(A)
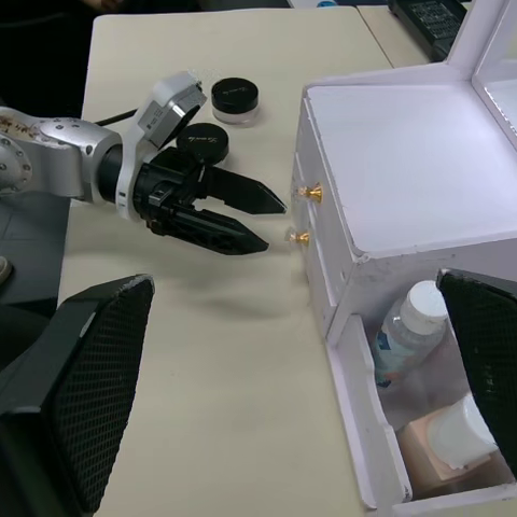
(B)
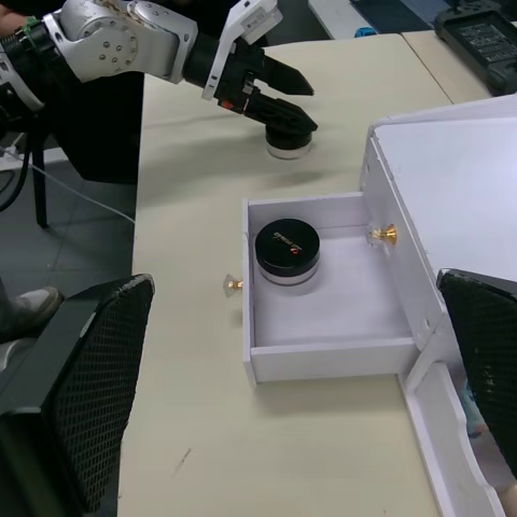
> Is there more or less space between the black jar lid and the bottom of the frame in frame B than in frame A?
Less
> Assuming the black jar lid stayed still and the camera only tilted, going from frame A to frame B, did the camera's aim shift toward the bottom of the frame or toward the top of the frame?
Toward the top of the frame
